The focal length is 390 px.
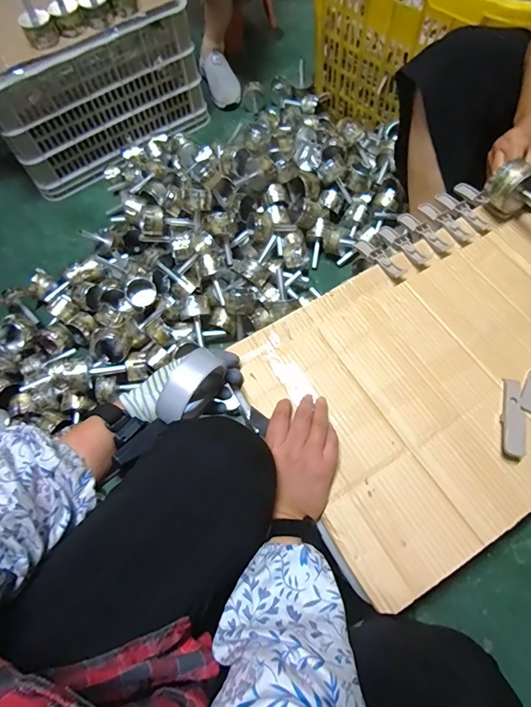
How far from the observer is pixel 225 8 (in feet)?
3.32

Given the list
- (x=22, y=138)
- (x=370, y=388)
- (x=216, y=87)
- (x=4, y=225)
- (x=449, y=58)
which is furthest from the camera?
(x=216, y=87)

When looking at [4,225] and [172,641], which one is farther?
[4,225]

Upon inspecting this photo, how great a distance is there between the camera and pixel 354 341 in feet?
1.68

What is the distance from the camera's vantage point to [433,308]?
1.726ft

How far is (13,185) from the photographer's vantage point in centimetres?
109.3

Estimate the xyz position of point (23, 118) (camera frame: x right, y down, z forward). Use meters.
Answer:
(-0.542, -0.528, 0.864)

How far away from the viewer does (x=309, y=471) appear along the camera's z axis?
411 mm

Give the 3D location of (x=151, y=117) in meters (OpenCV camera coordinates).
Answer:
(-0.305, -0.632, 1.033)

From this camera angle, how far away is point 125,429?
437mm

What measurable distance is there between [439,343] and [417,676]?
1.154 ft

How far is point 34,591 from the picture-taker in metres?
0.34

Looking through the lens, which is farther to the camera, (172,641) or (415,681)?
(172,641)

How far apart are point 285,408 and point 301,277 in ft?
1.52

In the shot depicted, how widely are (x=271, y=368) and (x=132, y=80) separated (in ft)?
2.88

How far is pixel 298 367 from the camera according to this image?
49.8cm

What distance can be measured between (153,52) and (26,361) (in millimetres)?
776

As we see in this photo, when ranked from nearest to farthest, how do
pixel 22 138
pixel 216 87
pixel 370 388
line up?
pixel 370 388 < pixel 22 138 < pixel 216 87

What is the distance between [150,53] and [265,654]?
1.16 meters

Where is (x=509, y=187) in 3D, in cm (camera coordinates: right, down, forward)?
(32.9, -22.4, 51.9)

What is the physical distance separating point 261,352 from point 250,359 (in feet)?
0.06

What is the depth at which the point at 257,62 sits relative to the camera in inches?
54.34
